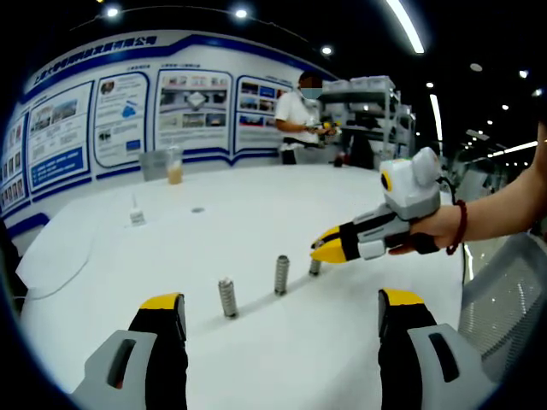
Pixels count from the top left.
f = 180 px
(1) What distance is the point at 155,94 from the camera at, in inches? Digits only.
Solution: 52.7
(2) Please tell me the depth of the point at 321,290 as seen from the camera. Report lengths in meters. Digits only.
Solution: 0.225
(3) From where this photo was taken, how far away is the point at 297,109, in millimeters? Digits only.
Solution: 1403
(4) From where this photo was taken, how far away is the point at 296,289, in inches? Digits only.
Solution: 8.9
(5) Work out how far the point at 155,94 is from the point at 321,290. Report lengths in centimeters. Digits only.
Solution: 225.8
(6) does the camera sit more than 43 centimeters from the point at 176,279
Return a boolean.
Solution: false
